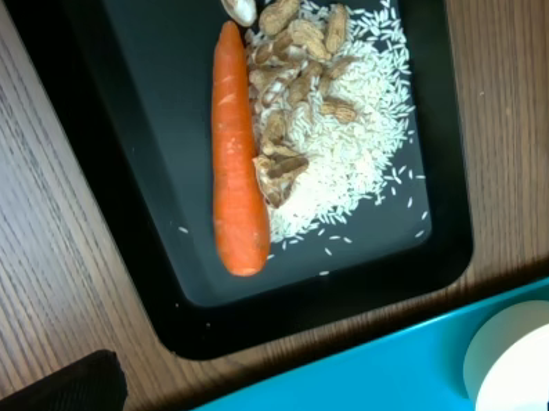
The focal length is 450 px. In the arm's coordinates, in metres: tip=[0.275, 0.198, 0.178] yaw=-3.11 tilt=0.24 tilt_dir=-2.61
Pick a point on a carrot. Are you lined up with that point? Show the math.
Carrot: pixel (241, 211)
Spot straight below the gripper: (274, 182)
Gap right in the image: about -0.017 m
Gap up in the image: about -0.014 m
Image right, in the arm's axes = (cos(yaw), sin(yaw)) = (cos(-3.11), sin(-3.11)) = (-1.000, -0.032)
Image up, in the arm's axes = (-sin(yaw), cos(yaw)) = (0.032, -1.000)
Move = gap right * image right + gap up * image up = -0.017 * (-1.000, -0.032) + (-0.014) * (0.032, -1.000) = (0.017, 0.015) m
New position = tip + move = (0.275, 0.198) + (0.017, 0.015) = (0.292, 0.213) m
Length of the move = sqrt(0.017^2 + 0.015^2) = 0.023 m
Lined up (within 0.02 m)? 0.023 >= 0.02, so no
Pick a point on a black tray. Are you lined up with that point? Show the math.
Black tray: pixel (118, 24)
Spot straight below the gripper: (274, 182)
Gap right in the image: about -0.073 m
Gap up in the image: about 0.079 m
Image right, in the arm's axes = (cos(yaw), sin(yaw)) = (cos(-3.11), sin(-3.11)) = (-1.000, -0.032)
Image up, in the arm's axes = (-sin(yaw), cos(yaw)) = (0.032, -1.000)
Move = gap right * image right + gap up * image up = -0.073 * (-1.000, -0.032) + 0.079 * (0.032, -1.000) = (0.076, -0.077) m
New position = tip + move = (0.275, 0.198) + (0.076, -0.077) = (0.351, 0.121) m
Length of the move = sqrt(0.076^2 + (-0.077)^2) = 0.108 m
Lined up (within 0.02 m)? 0.108 >= 0.02, so no
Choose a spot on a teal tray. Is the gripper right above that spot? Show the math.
Teal tray: pixel (375, 395)
Spot straight below the gripper: (274, 182)
Gap right in the image: about 0.071 m
Gap up in the image: about -0.177 m
Image right, in the arm's axes = (cos(yaw), sin(yaw)) = (cos(-3.11), sin(-3.11)) = (-1.000, -0.032)
Image up, in the arm's axes = (-sin(yaw), cos(yaw)) = (0.032, -1.000)
Move = gap right * image right + gap up * image up = 0.071 * (-1.000, -0.032) + (-0.177) * (0.032, -1.000) = (-0.077, 0.175) m
New position = tip + move = (0.275, 0.198) + (-0.077, 0.175) = (0.198, 0.373) m
Length of the move = sqrt((-0.077)^2 + 0.175^2) = 0.191 m
Lined up (within 0.02 m)? 0.191 >= 0.02, so no
